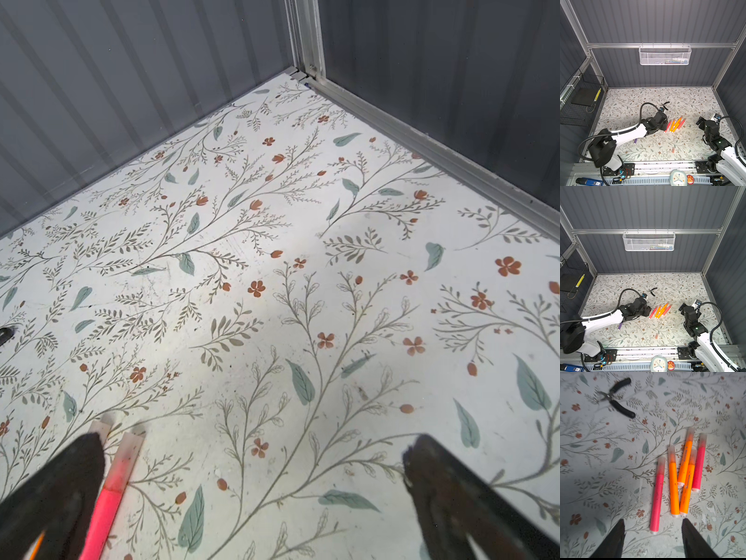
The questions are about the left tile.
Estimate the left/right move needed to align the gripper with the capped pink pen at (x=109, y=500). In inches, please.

About 3.9 in left.

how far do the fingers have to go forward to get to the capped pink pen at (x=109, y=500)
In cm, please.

6.7 cm more.

